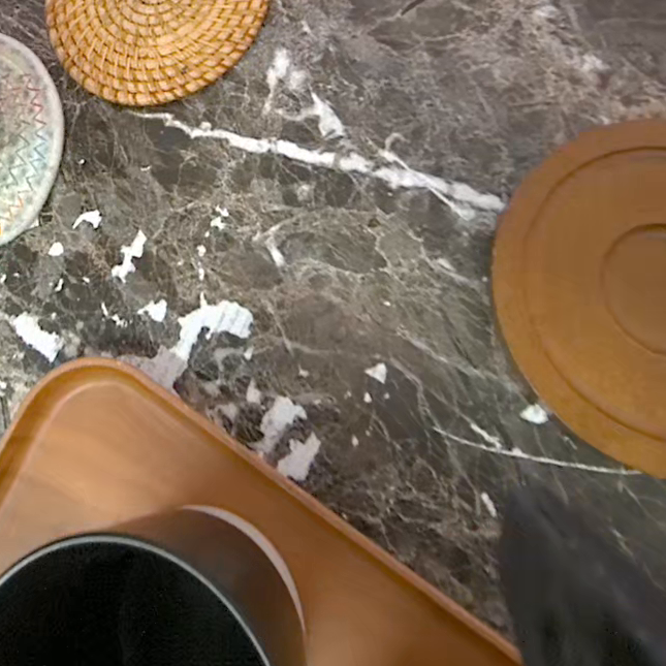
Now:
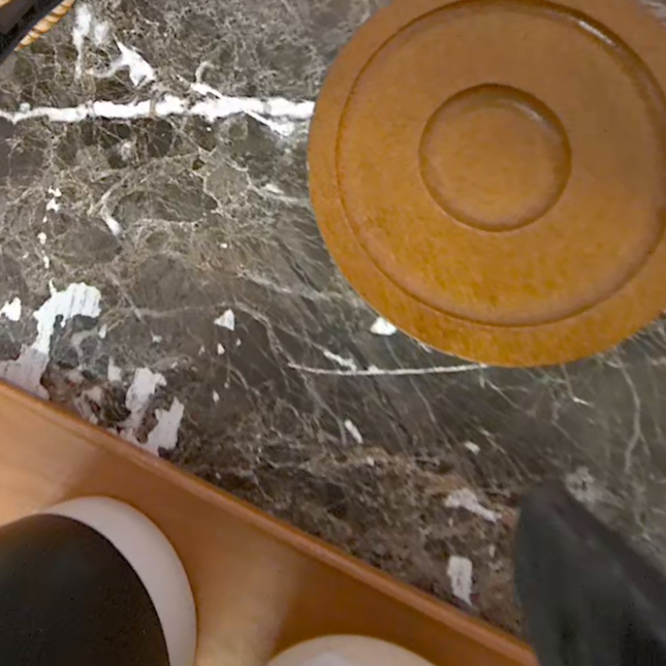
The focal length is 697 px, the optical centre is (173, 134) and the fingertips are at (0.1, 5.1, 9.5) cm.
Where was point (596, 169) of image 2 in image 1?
out of view
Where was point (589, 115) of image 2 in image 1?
out of view
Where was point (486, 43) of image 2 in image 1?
out of view
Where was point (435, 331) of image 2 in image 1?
[594, 429]
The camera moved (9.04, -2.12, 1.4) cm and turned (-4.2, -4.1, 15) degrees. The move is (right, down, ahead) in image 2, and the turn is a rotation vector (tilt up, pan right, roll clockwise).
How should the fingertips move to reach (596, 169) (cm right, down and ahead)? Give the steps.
Same point in image 1: out of view, so can't triangulate
Depth by eye ≈ 19.3 cm
Right of the camera = (x - centre x) · depth / focal length = (596 - 173) · 19.3 / 697 = 11.7 cm
Down from the camera = (y - centre y) · depth / focal length = (169 - 134) · 19.3 / 697 = 1.0 cm
Offset = (right, down, depth) - fingertips = (11.7, 1.0, 19.3) - (0.1, 5.1, 9.5) = (11.6, -4.1, 9.8) cm
Would the fingertips close on that exact spot? no
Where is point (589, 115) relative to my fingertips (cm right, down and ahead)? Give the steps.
Same point in image 1: out of view, so can't triangulate
Depth by eye ≈ 19.6 cm
Right of the camera = (x - centre x) · depth / focal length = (589 - 173) · 19.6 / 697 = 11.7 cm
Down from the camera = (y - centre y) · depth / focal length = (115 - 134) · 19.6 / 697 = -0.5 cm
Offset = (right, down, depth) - fingertips = (11.7, -0.5, 19.6) - (0.1, 5.1, 9.5) = (11.6, -5.6, 10.1) cm
Would the fingertips close on that exact spot? no
